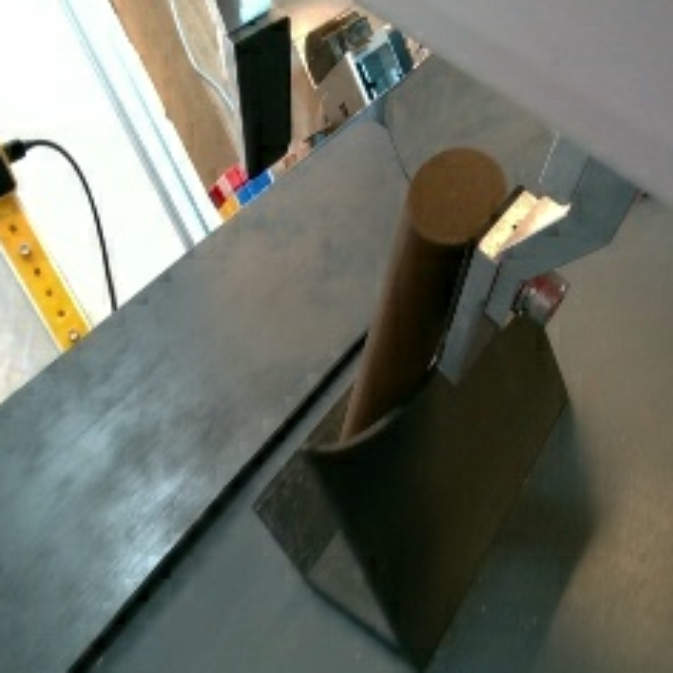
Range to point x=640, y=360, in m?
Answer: About 0.202 m.
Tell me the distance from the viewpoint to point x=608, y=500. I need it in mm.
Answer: 162 mm, roughly.
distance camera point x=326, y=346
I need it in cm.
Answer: Approximately 42.0 cm.
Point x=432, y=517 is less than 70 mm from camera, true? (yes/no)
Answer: no
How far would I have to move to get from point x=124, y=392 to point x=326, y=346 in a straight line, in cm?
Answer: Best guess: 18.5 cm.
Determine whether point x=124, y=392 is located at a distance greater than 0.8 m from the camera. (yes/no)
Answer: no
